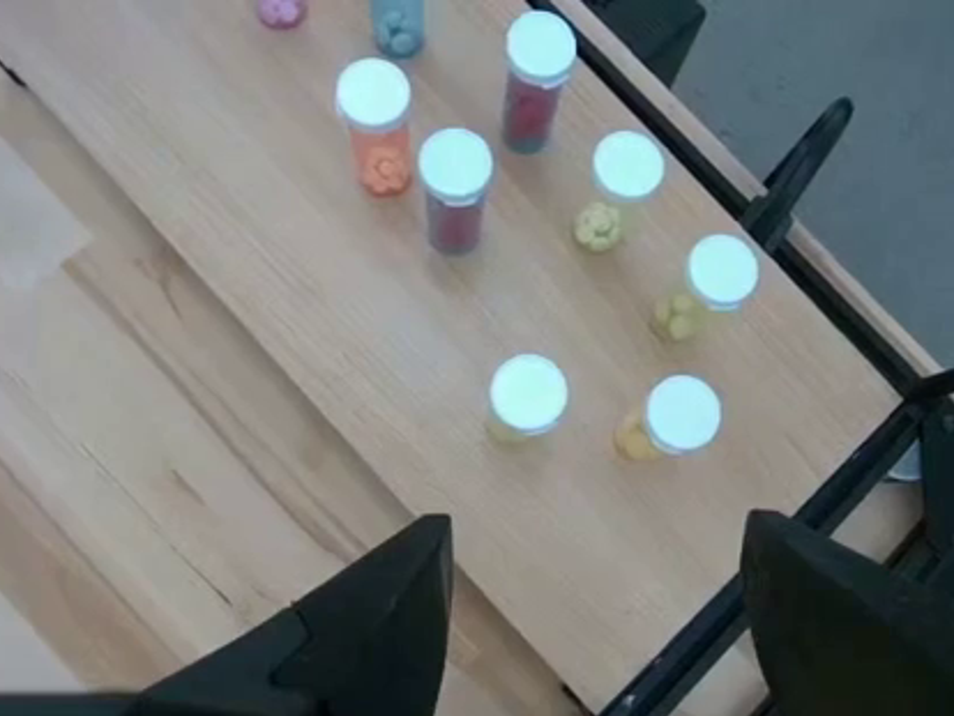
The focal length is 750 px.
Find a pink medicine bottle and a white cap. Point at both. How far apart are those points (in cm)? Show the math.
Pink medicine bottle: at (538, 37), depth ≈ 27.6 cm
White cap: at (683, 410), depth ≈ 25.9 cm
Gap across the image ≈ 14.7 cm
Depth gap = 27.6 − 25.9 = 1.7 cm
Distance = √(gap across the image² + depth gap²) = √(14.7² + 1.7²) = 14.8 cm
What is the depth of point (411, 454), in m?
0.309
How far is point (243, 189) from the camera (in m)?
0.319
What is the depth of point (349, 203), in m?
0.323
